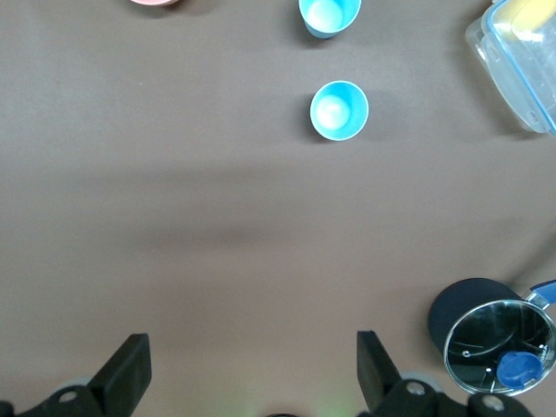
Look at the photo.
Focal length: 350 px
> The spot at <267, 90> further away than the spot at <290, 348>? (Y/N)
N
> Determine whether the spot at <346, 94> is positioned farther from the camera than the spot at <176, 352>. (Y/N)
N
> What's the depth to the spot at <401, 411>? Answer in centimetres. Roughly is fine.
9 cm
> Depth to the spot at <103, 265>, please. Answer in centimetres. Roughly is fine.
63 cm
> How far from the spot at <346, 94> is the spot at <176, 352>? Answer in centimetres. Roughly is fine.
55 cm
